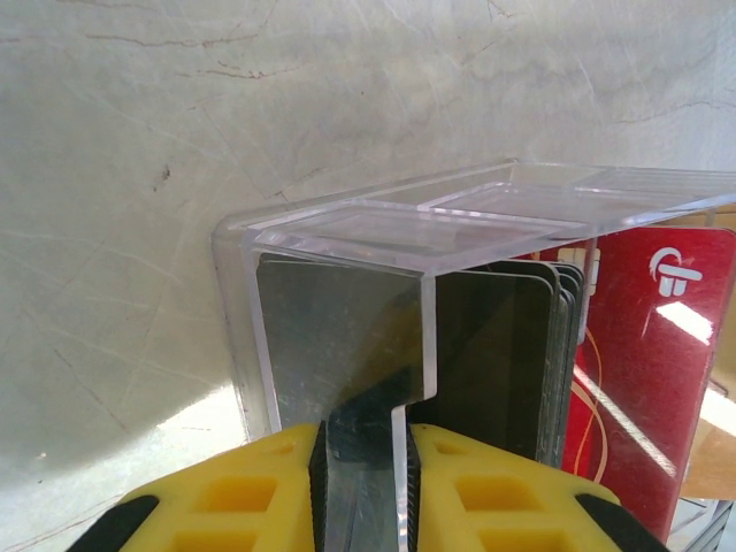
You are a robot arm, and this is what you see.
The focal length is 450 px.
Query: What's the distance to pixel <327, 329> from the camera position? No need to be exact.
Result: Approx. 8 centimetres.
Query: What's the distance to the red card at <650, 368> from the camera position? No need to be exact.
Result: Approx. 10 centimetres.
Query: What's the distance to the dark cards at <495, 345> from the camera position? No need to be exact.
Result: Approx. 8 centimetres.
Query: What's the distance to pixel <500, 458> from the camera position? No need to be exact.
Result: Approx. 7 centimetres.
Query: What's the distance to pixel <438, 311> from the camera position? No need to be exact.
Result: Approx. 8 centimetres.
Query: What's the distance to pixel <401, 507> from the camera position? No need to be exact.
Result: Approx. 9 centimetres.
